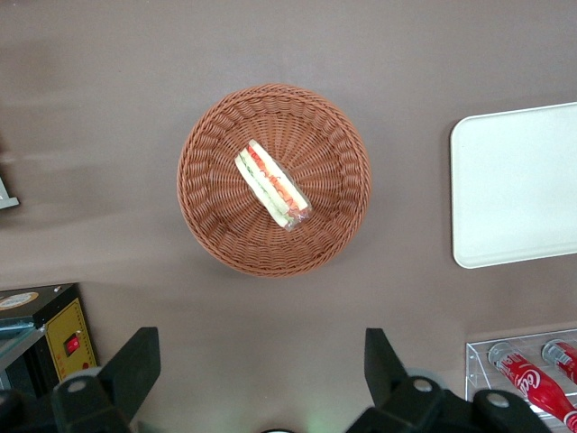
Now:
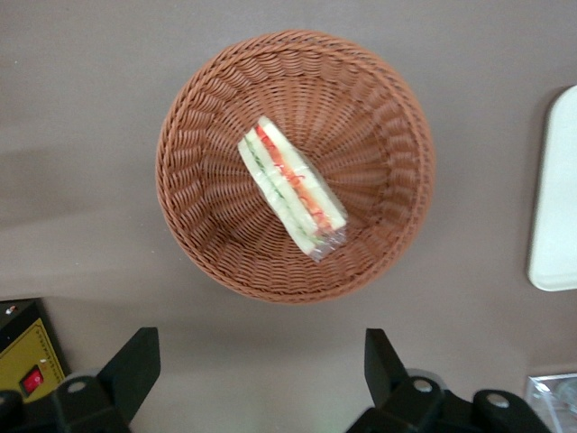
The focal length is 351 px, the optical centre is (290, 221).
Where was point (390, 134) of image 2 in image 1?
[341, 152]
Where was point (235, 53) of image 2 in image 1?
[234, 98]
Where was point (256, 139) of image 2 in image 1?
[247, 155]
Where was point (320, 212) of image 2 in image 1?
[291, 199]
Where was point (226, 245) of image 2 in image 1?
[225, 235]
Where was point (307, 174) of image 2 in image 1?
[282, 175]
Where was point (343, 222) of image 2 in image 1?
[307, 205]
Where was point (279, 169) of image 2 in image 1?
[263, 173]
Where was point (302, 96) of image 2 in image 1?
[279, 126]
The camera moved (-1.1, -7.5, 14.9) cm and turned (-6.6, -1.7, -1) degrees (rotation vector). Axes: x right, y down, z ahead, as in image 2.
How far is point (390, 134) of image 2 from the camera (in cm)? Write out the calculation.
Match in image 1: (341, 152)
Lens distortion: small
Without the rotation = (341, 152) rotated by (6.6, 1.7, 1) degrees = (355, 109)
Shift in x = 355 - 390 = -35 px
Pixels from centre = 355 - 290 = 65 px
Depth = (focal length · move right - pixels from centre · move ahead) / shift = (351 · (-1.1) - 65 · 14.9) / (-35) = (-386.1 - 968.5) / (-35) = -1354.6 / (-35) = 38.7 cm
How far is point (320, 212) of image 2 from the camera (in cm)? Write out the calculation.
Match in image 1: (291, 199)
Lens distortion: small
Without the rotation = (291, 199) rotated by (6.6, 1.7, 1) degrees = (302, 158)
Shift in y = 158 - 212 = -54 px
Pixels from centre = 158 - 221 = -63 px
Depth = (focal length · move down - pixels from centre · move ahead) / shift = (351 · (-7.5) - (-63) · 14.9) / (-54) = (-2632.5 - (-938.7)) / (-54) = -1693.8 / (-54) = 31.4 cm
